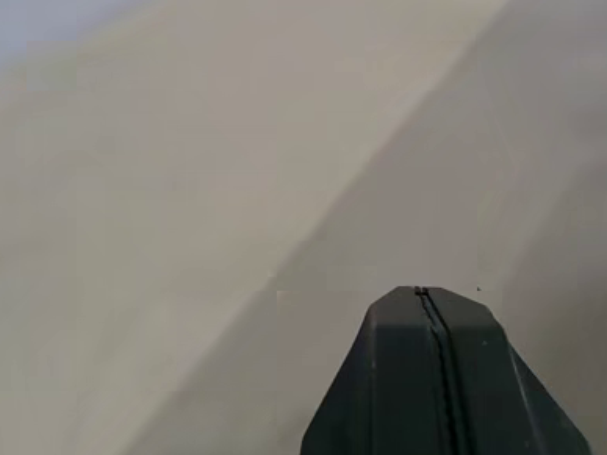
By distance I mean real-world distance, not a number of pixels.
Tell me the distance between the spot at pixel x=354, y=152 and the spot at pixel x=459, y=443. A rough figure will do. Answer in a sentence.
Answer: The direct distance between the spot at pixel x=354, y=152 and the spot at pixel x=459, y=443 works out to 25 cm.
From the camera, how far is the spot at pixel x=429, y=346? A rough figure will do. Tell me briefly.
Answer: The spot at pixel x=429, y=346 sits 7 cm from the camera.
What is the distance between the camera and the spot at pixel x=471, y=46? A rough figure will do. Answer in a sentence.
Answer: The estimated depth of the spot at pixel x=471, y=46 from the camera is 38 cm.
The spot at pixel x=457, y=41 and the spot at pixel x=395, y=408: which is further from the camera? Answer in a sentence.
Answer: Seen from the camera, of the spot at pixel x=457, y=41 and the spot at pixel x=395, y=408 the further one is the spot at pixel x=457, y=41.
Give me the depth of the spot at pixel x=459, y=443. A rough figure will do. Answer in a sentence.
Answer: From where the picture was taken, the spot at pixel x=459, y=443 is about 6 cm away.
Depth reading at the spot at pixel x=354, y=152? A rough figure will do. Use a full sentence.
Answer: The distance between the camera and the spot at pixel x=354, y=152 comes out to 30 cm.
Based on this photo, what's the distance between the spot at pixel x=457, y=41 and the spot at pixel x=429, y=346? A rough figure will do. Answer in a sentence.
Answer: Measured point to point, the spot at pixel x=457, y=41 and the spot at pixel x=429, y=346 are 35 cm apart.
